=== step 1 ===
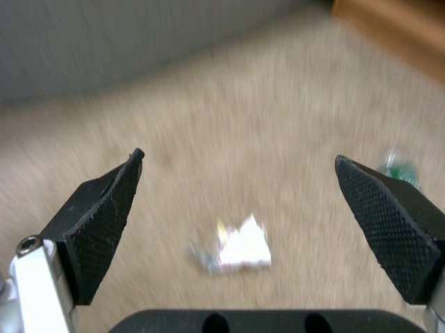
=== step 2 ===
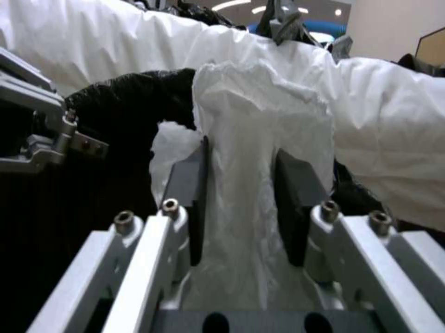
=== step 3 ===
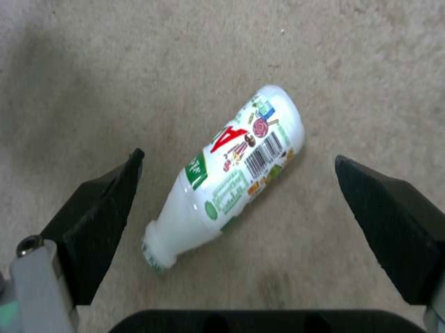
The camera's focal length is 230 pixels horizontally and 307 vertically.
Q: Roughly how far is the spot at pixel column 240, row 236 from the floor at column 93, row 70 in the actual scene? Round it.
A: The straight-line distance between the spot at pixel column 240, row 236 and the floor at column 93, row 70 is 8 in.
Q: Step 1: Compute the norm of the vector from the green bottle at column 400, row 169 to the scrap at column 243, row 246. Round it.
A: Taking depth into account, the green bottle at column 400, row 169 and the scrap at column 243, row 246 are 11 in apart.
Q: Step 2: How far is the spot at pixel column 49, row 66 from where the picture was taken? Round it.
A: The spot at pixel column 49, row 66 appears at a camera distance of 19 in.
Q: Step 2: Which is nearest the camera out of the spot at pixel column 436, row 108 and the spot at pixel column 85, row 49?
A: Of the spot at pixel column 436, row 108 and the spot at pixel column 85, row 49, the camera is closer to the spot at pixel column 436, row 108.
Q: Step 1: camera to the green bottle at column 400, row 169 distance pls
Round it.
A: Looking through the camera, the green bottle at column 400, row 169 is about 13 in away.
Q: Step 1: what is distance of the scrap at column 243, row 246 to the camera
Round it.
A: The scrap at column 243, row 246 appears at a camera distance of 10 in.
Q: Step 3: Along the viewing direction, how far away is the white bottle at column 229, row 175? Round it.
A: The depth of the white bottle at column 229, row 175 is 7 in.
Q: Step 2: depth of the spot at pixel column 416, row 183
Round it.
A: The depth of the spot at pixel column 416, row 183 is 16 in.
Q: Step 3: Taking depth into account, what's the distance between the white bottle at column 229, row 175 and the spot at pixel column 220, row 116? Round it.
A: The straight-line distance between the white bottle at column 229, row 175 and the spot at pixel column 220, row 116 is 3 in.
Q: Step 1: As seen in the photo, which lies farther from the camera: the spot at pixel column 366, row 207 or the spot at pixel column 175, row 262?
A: As for the spot at pixel column 366, row 207 and the spot at pixel column 175, row 262, the farther away is the spot at pixel column 175, row 262.
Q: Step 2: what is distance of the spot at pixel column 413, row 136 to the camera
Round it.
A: The z-distance from the camera to the spot at pixel column 413, row 136 is 16 in.
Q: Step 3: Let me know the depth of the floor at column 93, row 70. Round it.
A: The floor at column 93, row 70 has a depth from the camera of 10 in.
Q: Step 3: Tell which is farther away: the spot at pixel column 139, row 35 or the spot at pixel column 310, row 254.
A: Of the two, the spot at pixel column 139, row 35 and the spot at pixel column 310, row 254, the farther is the spot at pixel column 139, row 35.
